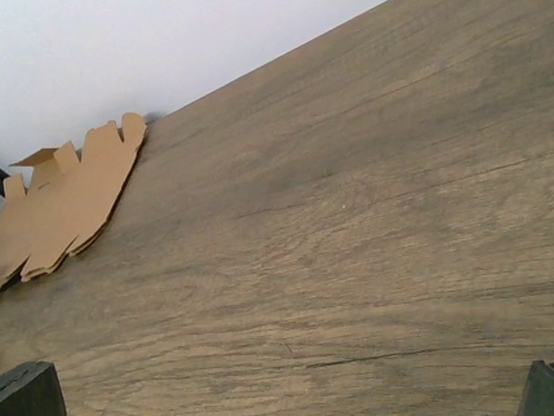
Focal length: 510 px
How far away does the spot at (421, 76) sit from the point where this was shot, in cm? about 39.6 centimetres
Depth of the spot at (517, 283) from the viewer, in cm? about 23.8 centimetres
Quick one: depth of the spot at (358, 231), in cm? about 32.6 centimetres
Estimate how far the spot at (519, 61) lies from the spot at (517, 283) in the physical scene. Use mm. about 175 millimetres
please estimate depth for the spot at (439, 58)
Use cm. about 39.6 centimetres
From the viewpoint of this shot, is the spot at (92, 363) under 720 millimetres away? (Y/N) Y
